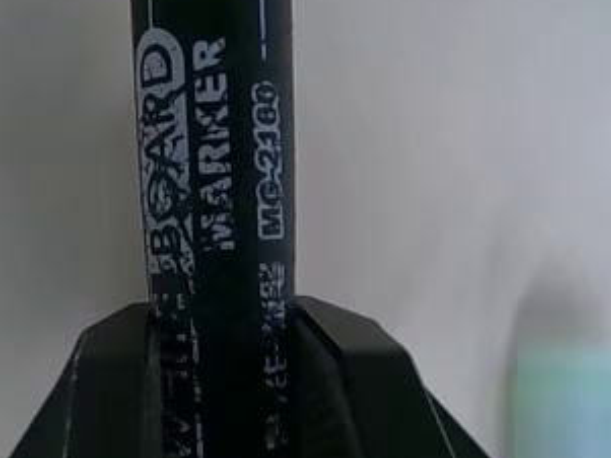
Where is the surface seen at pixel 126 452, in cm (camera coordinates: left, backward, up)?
(1.4, -6.3, -1.8)

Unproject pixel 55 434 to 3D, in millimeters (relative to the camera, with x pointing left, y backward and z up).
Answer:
(21, -65, -17)

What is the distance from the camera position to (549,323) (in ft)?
0.588

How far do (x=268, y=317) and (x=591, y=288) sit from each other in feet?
0.401

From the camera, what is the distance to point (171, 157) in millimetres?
83

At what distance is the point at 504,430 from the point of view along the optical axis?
0.166 meters

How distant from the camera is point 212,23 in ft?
0.264

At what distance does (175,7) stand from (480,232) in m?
0.105

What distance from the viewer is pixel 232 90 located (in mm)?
82

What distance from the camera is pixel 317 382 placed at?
3.18 inches

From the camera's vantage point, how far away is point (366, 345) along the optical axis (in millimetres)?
81

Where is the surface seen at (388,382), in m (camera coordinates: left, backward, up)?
(-0.007, -0.075, -0.014)

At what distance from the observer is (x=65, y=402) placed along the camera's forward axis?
6.7 centimetres

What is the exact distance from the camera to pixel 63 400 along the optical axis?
0.222 ft
